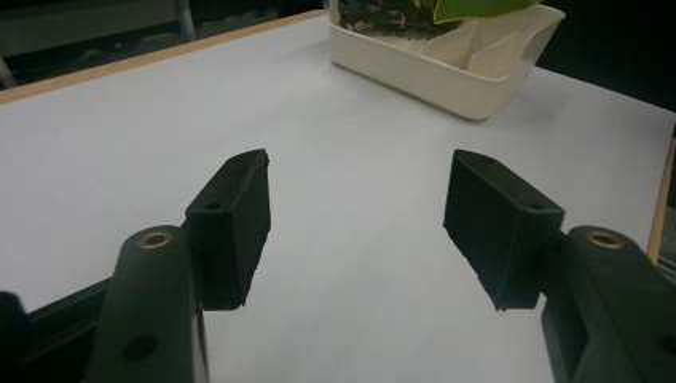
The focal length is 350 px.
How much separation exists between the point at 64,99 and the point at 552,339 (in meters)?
0.43

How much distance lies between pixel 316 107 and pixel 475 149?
16.6 centimetres

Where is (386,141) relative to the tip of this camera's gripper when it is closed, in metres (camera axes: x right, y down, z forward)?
(0.042, -0.043, 0.223)

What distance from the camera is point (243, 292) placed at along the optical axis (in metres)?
0.08

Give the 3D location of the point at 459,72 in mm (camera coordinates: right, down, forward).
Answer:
(118, -116, 335)

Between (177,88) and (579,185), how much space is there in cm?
40.9

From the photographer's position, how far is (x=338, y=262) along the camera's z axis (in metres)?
0.23

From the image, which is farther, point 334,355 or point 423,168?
point 423,168

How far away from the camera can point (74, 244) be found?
219mm

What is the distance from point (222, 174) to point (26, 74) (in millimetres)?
1858

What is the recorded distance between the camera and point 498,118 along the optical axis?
379 millimetres

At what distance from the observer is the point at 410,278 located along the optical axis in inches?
8.71

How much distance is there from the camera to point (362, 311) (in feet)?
0.66

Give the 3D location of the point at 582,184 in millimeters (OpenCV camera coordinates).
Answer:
(219, -7, 308)

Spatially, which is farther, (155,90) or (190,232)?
(155,90)

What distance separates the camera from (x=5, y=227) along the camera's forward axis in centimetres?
22.6

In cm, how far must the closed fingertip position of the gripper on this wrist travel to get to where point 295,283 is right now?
12.4

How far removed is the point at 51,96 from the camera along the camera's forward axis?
1.132 feet

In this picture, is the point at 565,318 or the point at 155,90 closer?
the point at 565,318

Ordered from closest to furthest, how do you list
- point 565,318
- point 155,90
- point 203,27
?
point 565,318 < point 155,90 < point 203,27

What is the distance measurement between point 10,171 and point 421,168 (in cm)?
32.7

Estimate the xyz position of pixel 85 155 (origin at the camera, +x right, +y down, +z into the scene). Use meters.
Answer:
(-0.209, -0.030, 0.284)

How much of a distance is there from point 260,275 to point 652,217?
1.043 ft

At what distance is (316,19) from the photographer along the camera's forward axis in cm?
57.9

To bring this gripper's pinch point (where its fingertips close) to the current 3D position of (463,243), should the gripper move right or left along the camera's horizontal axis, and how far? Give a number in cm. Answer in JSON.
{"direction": "right", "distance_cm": 3.3}

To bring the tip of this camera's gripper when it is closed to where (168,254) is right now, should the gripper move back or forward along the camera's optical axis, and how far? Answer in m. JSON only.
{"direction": "back", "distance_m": 0.038}

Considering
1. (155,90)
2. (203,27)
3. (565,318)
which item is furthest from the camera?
(203,27)
